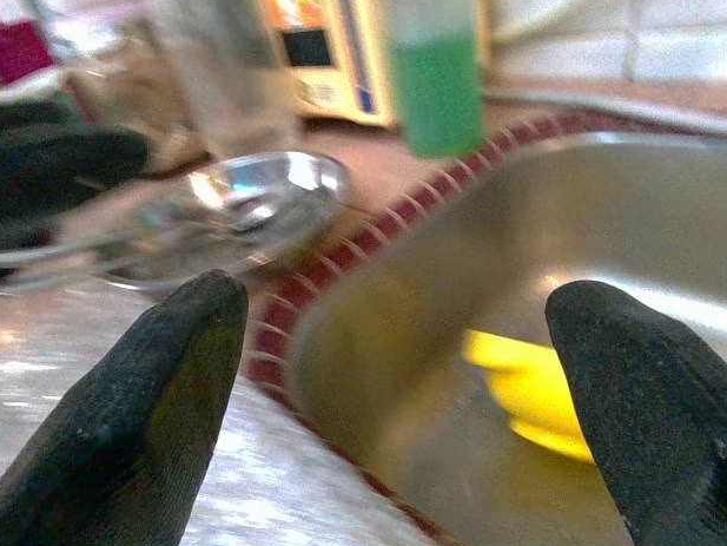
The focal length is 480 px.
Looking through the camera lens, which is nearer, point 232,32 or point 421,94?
point 421,94

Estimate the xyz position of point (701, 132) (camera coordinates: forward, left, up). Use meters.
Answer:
(0.308, -0.222, 0.092)

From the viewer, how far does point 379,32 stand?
1.086ft

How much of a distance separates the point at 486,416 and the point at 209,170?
0.272m

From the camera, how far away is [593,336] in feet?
0.276

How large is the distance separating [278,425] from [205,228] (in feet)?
0.646

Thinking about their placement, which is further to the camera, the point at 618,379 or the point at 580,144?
the point at 580,144

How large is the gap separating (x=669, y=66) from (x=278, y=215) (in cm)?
32.8

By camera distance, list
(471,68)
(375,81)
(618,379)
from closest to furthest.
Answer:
(618,379) → (471,68) → (375,81)

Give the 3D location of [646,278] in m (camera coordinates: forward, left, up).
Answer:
(0.374, -0.225, -0.005)

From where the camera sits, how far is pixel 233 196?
337mm

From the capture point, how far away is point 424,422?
1.123 feet

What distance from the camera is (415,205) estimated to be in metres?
0.312

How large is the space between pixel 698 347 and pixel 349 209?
259 millimetres

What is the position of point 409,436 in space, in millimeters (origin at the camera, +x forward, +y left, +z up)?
(336, -33, -117)

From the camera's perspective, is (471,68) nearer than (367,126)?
Yes

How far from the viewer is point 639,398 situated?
7.2cm

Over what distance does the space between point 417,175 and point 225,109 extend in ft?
0.617

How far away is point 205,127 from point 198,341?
1.318ft

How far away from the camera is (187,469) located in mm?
71

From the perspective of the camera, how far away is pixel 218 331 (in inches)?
3.20

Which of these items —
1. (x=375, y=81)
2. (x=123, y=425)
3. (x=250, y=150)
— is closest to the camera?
(x=123, y=425)

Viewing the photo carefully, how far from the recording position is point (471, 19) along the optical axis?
0.303 m
